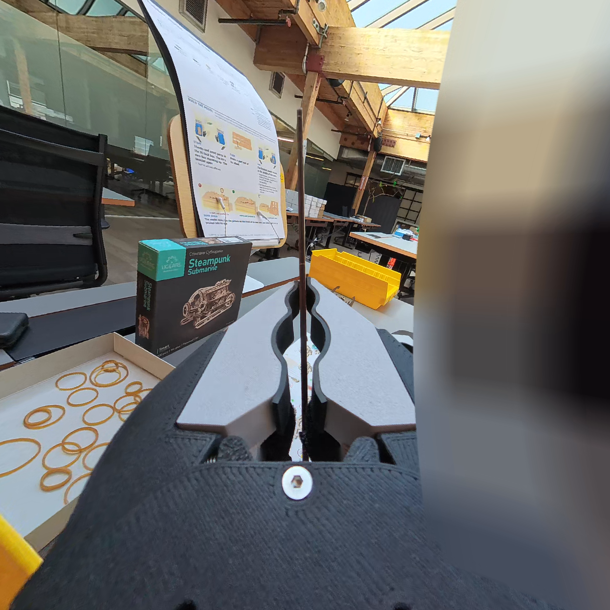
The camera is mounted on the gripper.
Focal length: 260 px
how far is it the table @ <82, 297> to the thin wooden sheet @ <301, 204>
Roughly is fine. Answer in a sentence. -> That's roughly 52 cm.
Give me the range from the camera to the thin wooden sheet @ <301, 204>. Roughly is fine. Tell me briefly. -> 15 cm.
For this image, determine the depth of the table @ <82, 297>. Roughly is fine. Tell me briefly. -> Depth: 47 cm.
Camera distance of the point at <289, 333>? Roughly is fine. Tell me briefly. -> 11 cm or so.
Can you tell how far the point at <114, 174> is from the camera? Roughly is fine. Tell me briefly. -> Estimated at 370 cm.
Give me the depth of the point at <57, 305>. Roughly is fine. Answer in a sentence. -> The depth is 43 cm.
